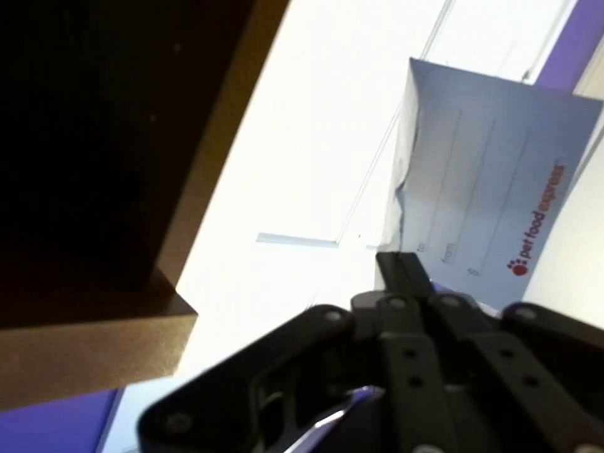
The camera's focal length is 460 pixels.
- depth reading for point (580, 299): 159.8 centimetres
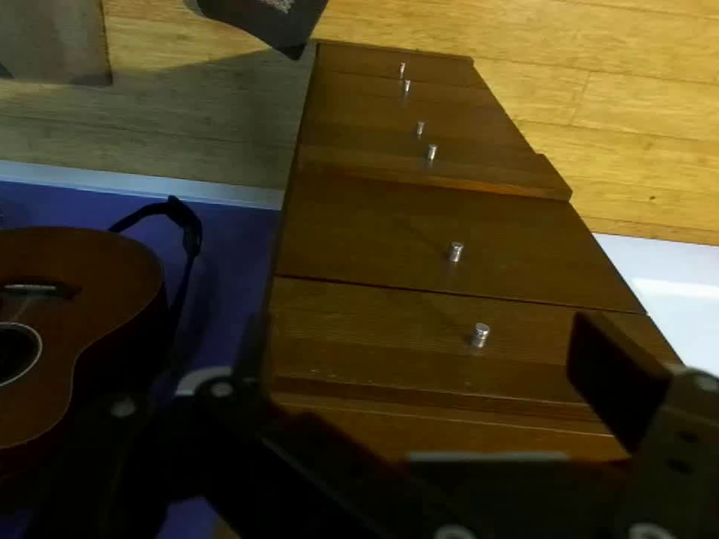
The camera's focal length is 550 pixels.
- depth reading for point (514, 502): 8.9 centimetres
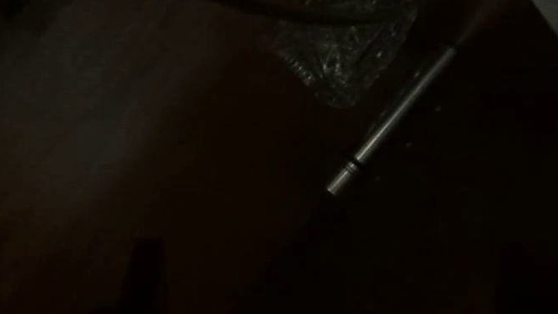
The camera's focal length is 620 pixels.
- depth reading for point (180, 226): 43.7 centimetres
